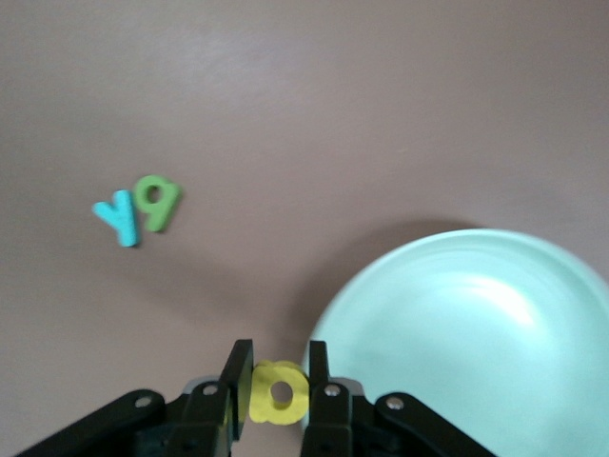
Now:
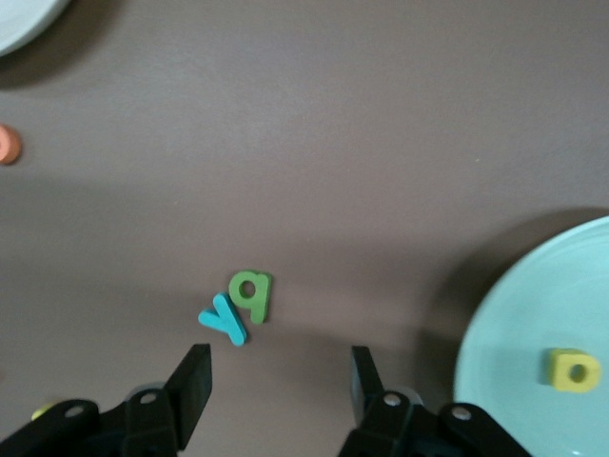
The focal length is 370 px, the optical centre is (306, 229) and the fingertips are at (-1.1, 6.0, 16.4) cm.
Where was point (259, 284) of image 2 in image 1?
[167, 193]
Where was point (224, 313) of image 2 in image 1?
[122, 210]
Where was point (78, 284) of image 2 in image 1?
out of view
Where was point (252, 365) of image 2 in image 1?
[132, 270]
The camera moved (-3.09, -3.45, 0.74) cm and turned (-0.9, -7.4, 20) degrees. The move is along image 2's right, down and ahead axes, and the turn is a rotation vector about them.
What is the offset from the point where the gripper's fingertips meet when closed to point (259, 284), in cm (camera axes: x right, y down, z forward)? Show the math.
Same point in image 1: (167, 193)
Lens distortion: small
Corrected for the turn = (167, 193) rotated by (0.9, 7.4, -20) degrees = (214, 229)
Parallax in y = 229 - 284 = -55 px
Pixels from centre = 229 - 229 = 0 px
Depth = (focal length * move down - pixels from centre * move ahead) / parallax = (370 * (-3.45) - 0 * 0.74) / (-55) = (-1276.5 - 0) / (-55) = -1276.5 / (-55) = 23.2 cm
Right of the camera = (x - centre x) * depth / focal length = (259 - 306) * 23.2 / 370 = -2.9 cm
Down from the camera = (y - centre y) * depth / focal length = (284 - 229) * 23.2 / 370 = 3.4 cm
From the fingertips = (right, down, depth) - fingertips = (-2.9, 3.4, 23.2) - (-1.1, 6.0, 16.4) = (-1.8, -2.6, 6.8) cm
Between the fingers? no
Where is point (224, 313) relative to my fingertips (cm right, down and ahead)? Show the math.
Same point in image 1: (122, 210)
Lens distortion: small
Corrected for the turn = (122, 210) rotated by (0.9, 7.4, -20) degrees = (181, 258)
Parallax in y = 258 - 313 = -55 px
Pixels from centre = 258 - 229 = 29 px
Depth = (focal length * move down - pixels from centre * move ahead) / parallax = (370 * (-3.45) - 29 * 0.74) / (-55) = (-1276.5 - 21.46) / (-55) = -1297.96 / (-55) = 23.6 cm
Right of the camera = (x - centre x) * depth / focal length = (224 - 306) * 23.6 / 370 = -5.2 cm
Down from the camera = (y - centre y) * depth / focal length = (313 - 229) * 23.6 / 370 = 5.4 cm
From the fingertips = (right, down, depth) - fingertips = (-5.2, 5.4, 23.6) - (-1.1, 6.0, 16.4) = (-4.1, -0.6, 7.2) cm
Between the fingers? no
